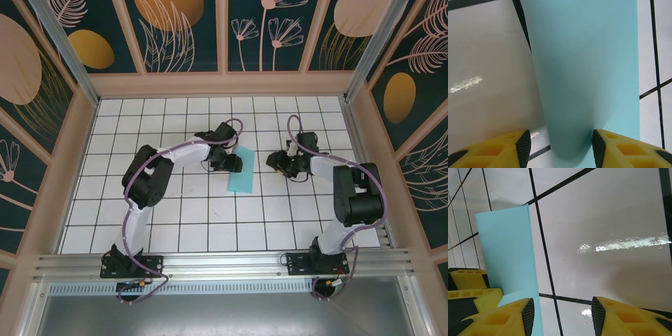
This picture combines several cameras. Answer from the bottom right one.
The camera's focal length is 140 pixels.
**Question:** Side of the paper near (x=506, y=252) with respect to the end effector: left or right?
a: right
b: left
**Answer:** b

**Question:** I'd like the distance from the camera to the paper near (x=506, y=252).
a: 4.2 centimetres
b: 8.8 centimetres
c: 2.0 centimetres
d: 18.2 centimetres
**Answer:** d

